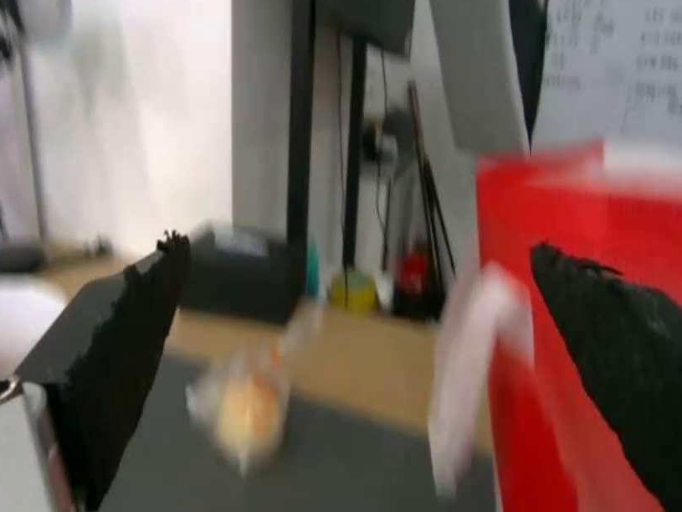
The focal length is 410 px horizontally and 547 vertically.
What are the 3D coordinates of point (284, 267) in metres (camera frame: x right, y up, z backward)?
(-0.096, -0.015, -0.683)

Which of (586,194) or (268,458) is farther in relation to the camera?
(268,458)

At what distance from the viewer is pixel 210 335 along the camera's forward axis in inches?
22.92

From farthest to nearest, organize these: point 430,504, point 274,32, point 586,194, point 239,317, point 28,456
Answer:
point 274,32 → point 239,317 → point 430,504 → point 586,194 → point 28,456

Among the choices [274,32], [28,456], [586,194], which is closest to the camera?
[28,456]

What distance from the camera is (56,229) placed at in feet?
3.240

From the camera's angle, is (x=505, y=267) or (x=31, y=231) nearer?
(x=505, y=267)

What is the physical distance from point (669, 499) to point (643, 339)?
0.022 m

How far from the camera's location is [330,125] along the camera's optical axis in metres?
1.320

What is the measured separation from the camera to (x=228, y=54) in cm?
79.7

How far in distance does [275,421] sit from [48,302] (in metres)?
0.306

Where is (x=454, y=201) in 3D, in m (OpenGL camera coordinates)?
(0.764, 0.274, -2.783)

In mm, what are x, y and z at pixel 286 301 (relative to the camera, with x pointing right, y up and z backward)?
(-91, -56, -673)

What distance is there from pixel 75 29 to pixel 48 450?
106.1 centimetres

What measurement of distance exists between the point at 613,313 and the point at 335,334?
536mm

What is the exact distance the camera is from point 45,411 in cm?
6.6

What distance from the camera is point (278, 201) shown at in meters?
1.032

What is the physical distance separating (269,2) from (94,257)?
576 millimetres

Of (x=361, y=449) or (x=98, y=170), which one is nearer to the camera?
(x=361, y=449)

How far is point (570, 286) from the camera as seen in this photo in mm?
104

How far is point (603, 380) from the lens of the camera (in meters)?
0.093

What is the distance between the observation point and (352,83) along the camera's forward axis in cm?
135.9

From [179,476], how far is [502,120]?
1.587m
